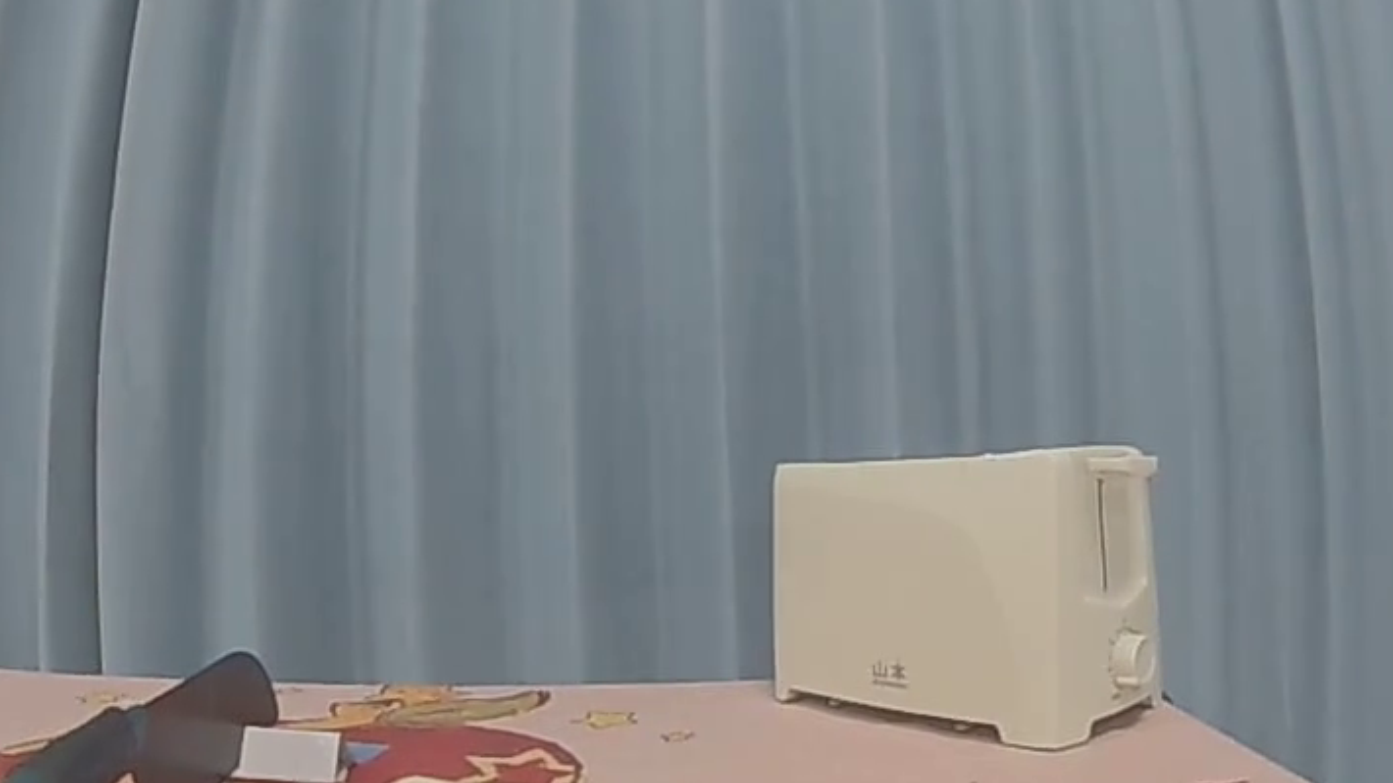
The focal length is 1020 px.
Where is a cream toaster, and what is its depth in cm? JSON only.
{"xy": [958, 591], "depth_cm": 55.7}
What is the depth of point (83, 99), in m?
1.190
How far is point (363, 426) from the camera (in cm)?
123.0
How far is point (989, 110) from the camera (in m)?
1.264
